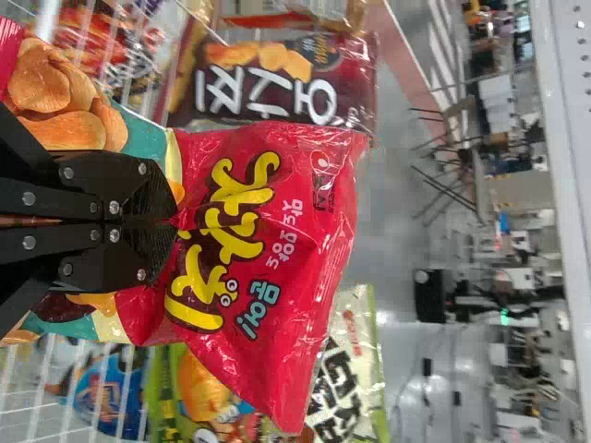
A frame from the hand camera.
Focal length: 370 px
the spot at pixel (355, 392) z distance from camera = 13.2 in
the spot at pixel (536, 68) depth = 12.6 in
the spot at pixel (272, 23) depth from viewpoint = 18.4 in
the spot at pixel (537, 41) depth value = 12.8 in
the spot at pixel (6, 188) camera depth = 3.4 in
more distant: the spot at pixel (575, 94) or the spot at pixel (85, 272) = the spot at pixel (575, 94)
